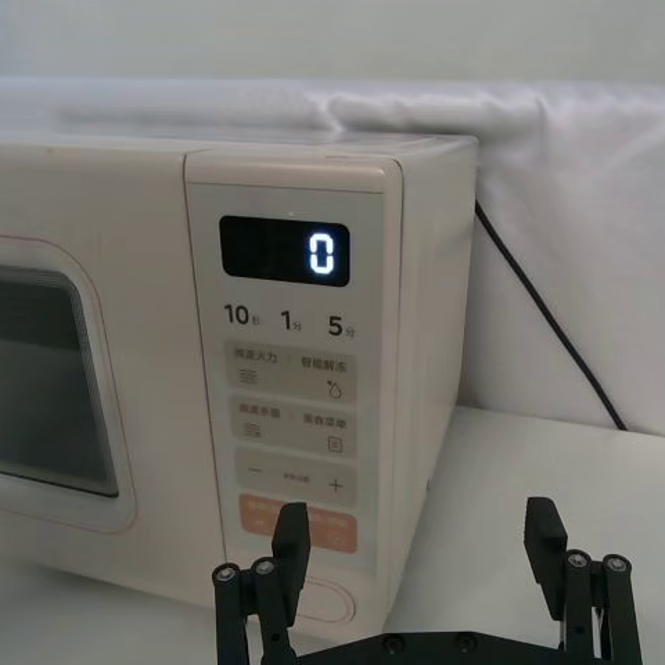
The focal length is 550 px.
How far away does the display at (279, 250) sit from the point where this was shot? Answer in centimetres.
20.6 cm
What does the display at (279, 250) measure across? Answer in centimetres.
2.3 cm
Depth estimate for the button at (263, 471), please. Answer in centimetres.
24.7 cm
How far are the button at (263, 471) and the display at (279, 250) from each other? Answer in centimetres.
10.4 cm
